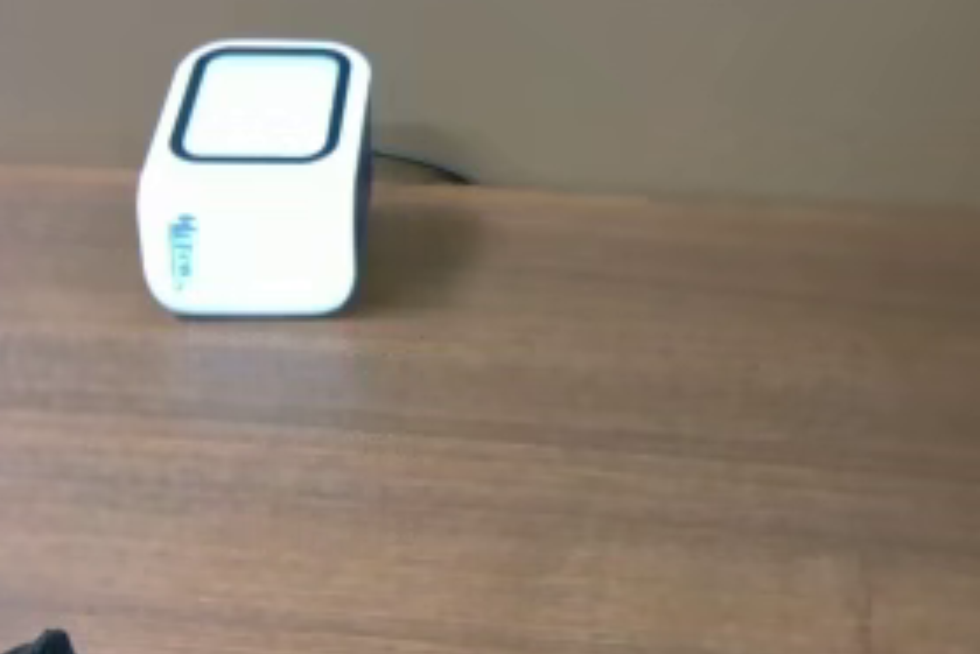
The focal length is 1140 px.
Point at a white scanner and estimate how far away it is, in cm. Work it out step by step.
Location: (253, 169)
Opposite edges: (141, 176), (369, 176)
Apparent span = 369 − 141 = 228 px
Real span ≈ 9.4 cm
Distance = focal length × real span ÷ apparent span = 1140 × 9.4 ÷ 228 = 47.0 cm
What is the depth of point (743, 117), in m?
0.615
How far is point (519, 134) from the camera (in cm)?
62.4
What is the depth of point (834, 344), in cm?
49.6
